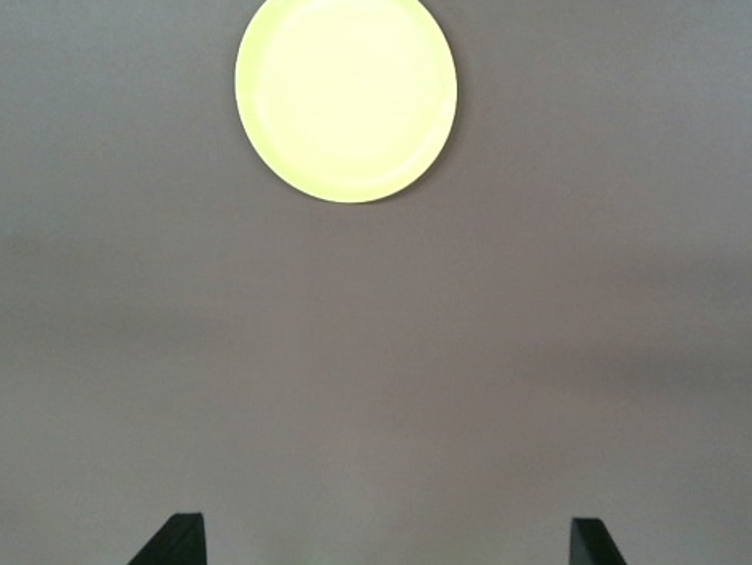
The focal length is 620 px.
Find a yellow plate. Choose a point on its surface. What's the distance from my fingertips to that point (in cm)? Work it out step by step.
Where the fingertips would meet: pixel (394, 533), depth ≈ 16.4 cm
Yellow plate: pixel (343, 65), depth ≈ 52.0 cm
Ahead = object depth - fingertip depth = 52.0 - 16.4 = 35.6 cm
Right of the fingertips ≈ -6.6 cm
Down from the fingertips ≈ -26.3 cm
Total distance = sqrt(ahead^2 + right^2 + down^2) = sqrt(35.6^2 + (-6.6)^2 + (-26.3)^2) = 44.8 cm
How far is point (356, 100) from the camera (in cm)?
52.9
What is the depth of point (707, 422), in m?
0.626
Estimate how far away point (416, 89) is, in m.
0.524
